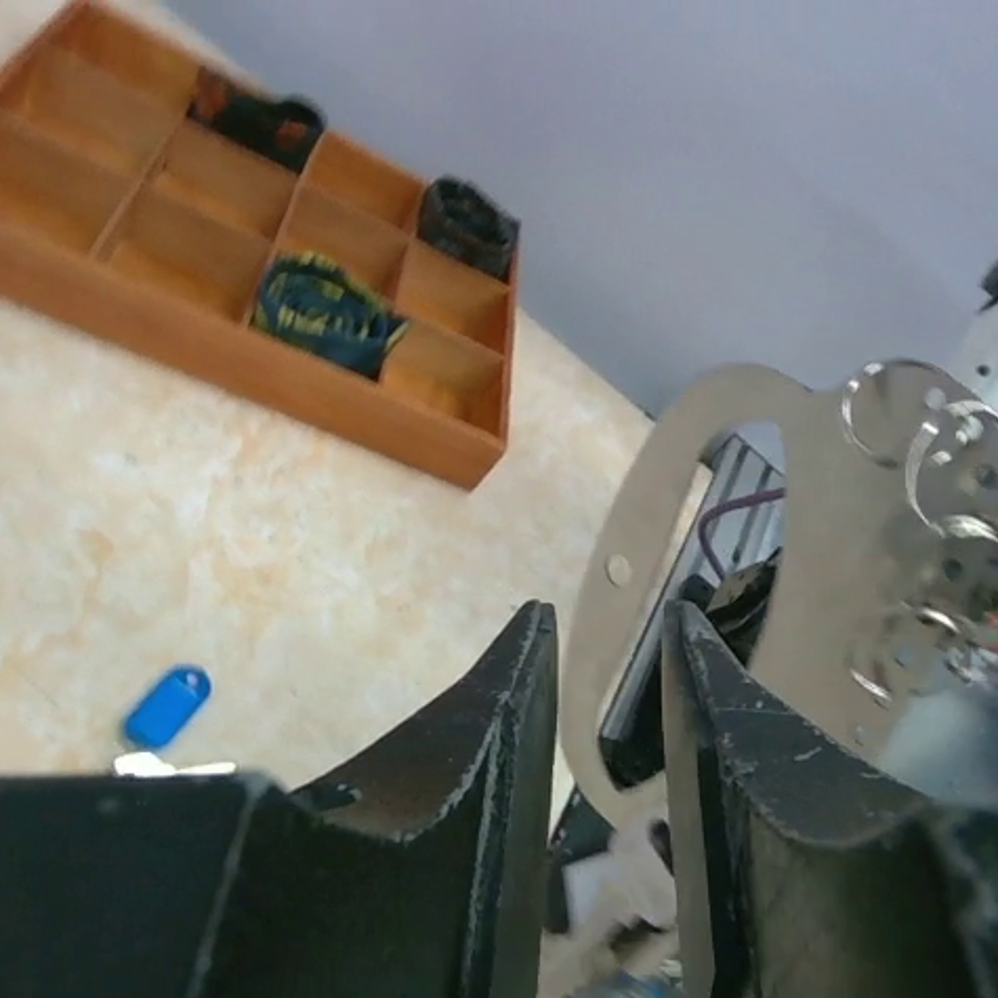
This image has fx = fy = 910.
Could you tell me how far to the left or right the blue key is from the fingers in cm? Just the number. Positive means right. Answer: -20.0
What distance along the pointing axis separates the jaws from the blue key in cm? Just the number. Answer: 12.0
